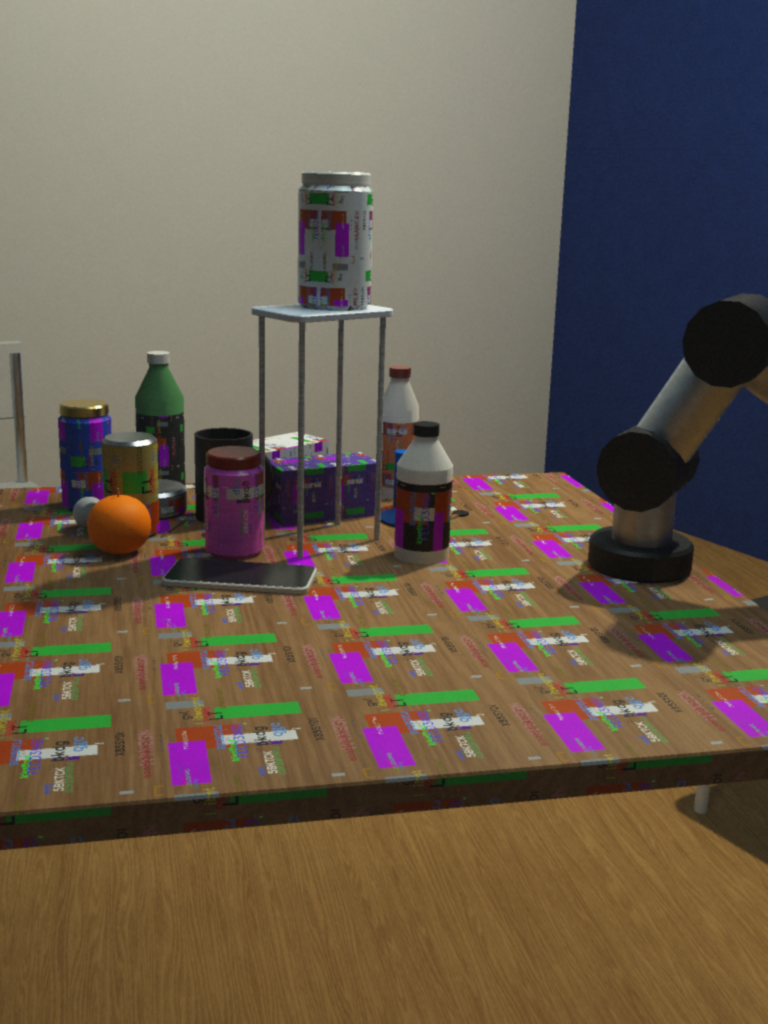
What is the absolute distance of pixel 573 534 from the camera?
4.913 ft

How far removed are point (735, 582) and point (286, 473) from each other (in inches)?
113.02

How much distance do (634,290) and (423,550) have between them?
3.501 meters

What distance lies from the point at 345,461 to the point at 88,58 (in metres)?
2.687

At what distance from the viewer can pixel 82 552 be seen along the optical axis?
137.2 cm

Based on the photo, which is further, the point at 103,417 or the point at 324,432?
the point at 324,432

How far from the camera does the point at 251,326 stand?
422.5cm

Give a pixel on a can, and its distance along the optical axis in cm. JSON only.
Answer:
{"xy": [132, 470], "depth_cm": 139.5}

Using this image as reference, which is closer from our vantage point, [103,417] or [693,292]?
[103,417]

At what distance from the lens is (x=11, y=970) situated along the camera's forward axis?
198.0 cm

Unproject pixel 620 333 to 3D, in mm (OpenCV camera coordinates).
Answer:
(950, -717, 4702)

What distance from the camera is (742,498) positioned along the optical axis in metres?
4.296

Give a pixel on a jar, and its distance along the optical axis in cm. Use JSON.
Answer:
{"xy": [82, 448], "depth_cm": 149.6}

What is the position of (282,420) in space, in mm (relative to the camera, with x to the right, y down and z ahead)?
(-381, -344, 4394)

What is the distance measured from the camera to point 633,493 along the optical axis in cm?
130.9

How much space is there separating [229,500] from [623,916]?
129.2 centimetres

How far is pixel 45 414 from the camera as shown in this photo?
12.747ft

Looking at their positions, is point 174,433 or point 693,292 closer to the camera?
point 174,433

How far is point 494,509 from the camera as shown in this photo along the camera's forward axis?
1.599 metres
